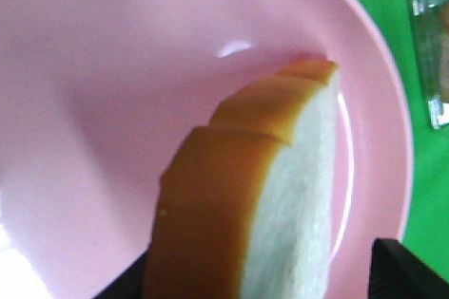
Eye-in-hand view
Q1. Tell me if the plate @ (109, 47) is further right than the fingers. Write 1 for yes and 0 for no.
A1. 0

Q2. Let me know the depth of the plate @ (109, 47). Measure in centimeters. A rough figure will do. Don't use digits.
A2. Sixteen centimetres.

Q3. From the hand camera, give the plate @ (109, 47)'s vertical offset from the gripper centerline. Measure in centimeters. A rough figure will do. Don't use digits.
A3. Up: five centimetres.

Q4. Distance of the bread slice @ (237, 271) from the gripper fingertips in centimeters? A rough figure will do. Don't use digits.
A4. Four centimetres.

